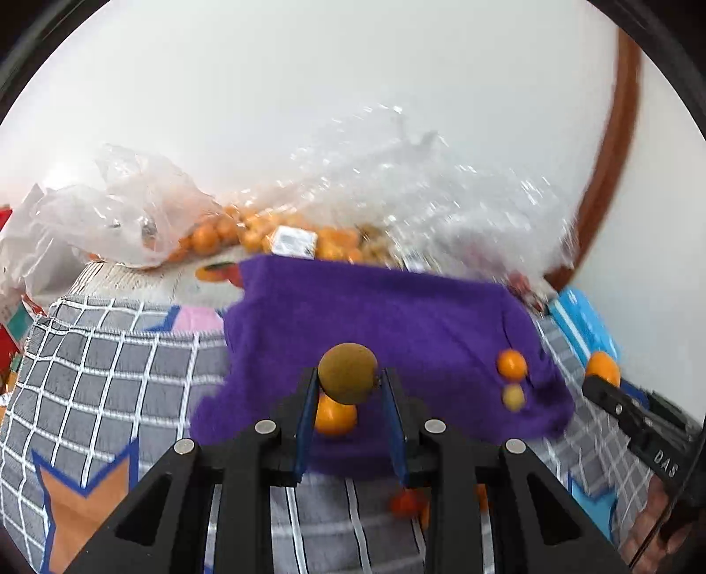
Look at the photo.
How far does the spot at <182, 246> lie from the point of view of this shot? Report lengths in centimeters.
29

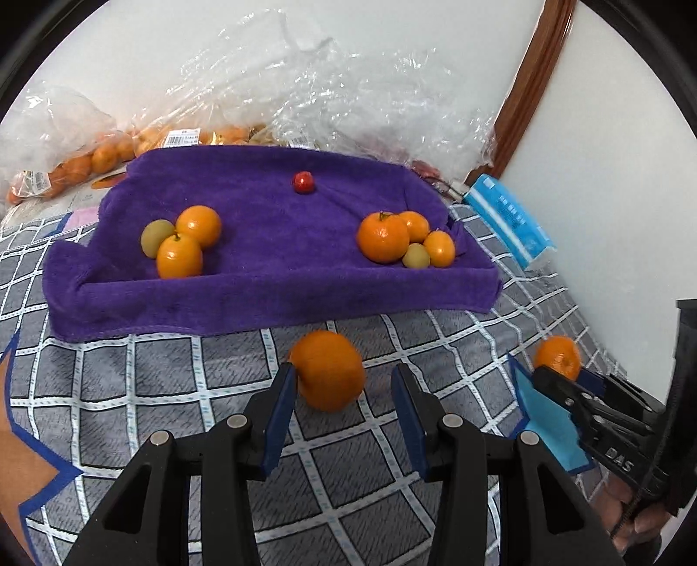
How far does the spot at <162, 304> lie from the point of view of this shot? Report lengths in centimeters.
12

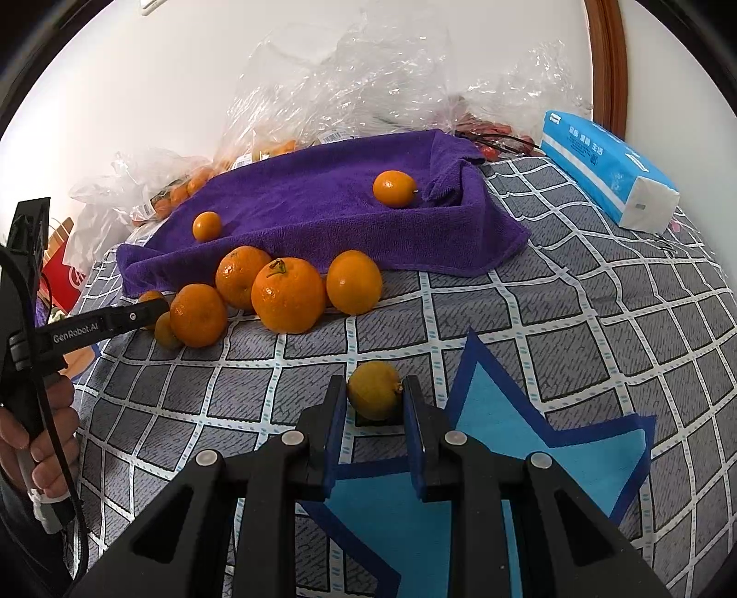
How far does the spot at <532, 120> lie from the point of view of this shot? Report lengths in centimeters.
30

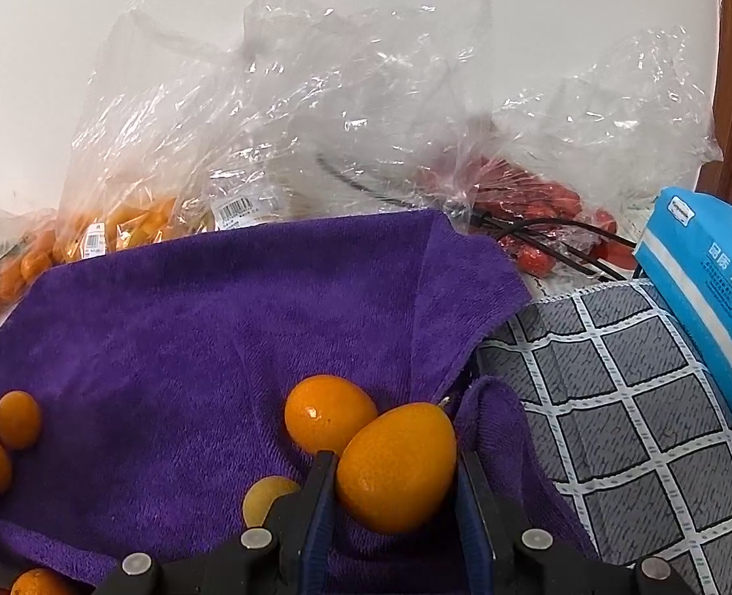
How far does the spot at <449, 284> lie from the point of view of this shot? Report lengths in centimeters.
19

